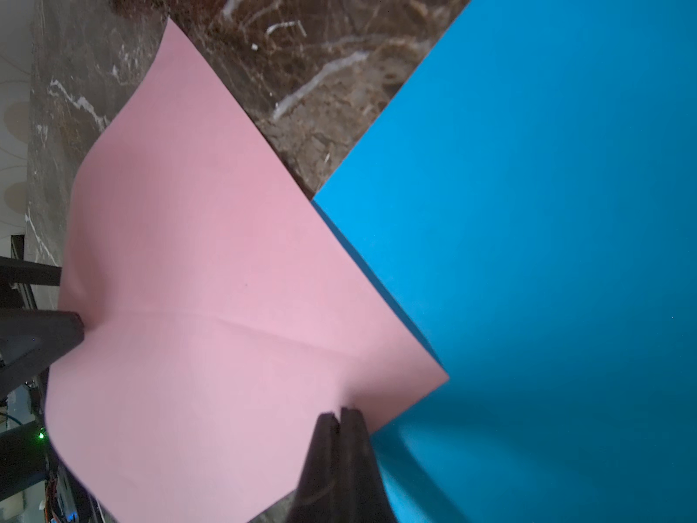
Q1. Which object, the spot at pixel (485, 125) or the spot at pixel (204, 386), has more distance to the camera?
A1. The spot at pixel (204, 386).

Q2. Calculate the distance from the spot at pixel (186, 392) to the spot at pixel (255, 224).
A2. Approx. 8.1 cm.

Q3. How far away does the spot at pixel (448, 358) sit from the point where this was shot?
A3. Approx. 7.6 cm.

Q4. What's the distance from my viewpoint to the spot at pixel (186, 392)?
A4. Approx. 13.1 cm.

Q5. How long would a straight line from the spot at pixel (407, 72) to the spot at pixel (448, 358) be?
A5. Approx. 7.2 cm.

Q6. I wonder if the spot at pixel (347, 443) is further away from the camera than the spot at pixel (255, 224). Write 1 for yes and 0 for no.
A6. 0

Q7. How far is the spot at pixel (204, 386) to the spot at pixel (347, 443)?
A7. Approx. 7.8 cm.

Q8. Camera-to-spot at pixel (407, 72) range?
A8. Approx. 8.0 cm.

